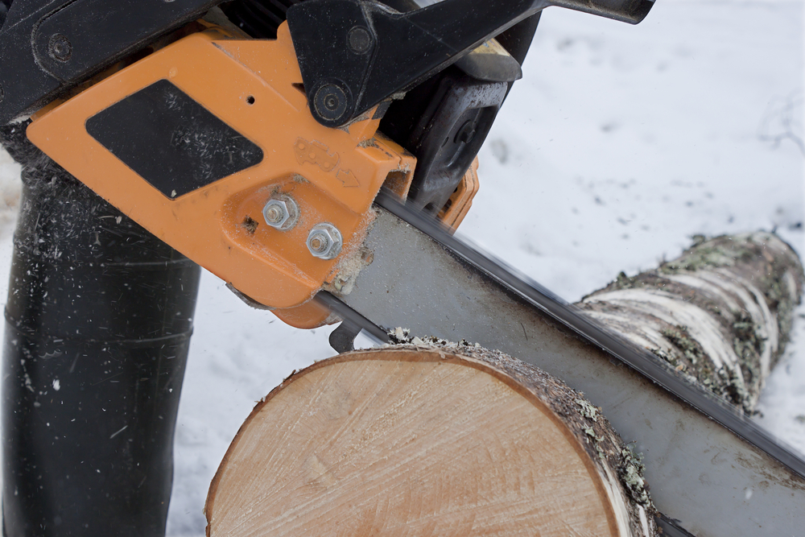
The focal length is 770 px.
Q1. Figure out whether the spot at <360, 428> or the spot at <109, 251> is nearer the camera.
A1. the spot at <360, 428>

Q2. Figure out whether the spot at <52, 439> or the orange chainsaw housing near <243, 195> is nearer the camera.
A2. the orange chainsaw housing near <243, 195>

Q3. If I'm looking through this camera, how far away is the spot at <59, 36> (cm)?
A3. 40.5 centimeters

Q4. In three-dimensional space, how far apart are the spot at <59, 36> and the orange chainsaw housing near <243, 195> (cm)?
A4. 12.8 centimeters

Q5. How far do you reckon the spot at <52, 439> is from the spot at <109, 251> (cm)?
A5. 13.5 centimeters

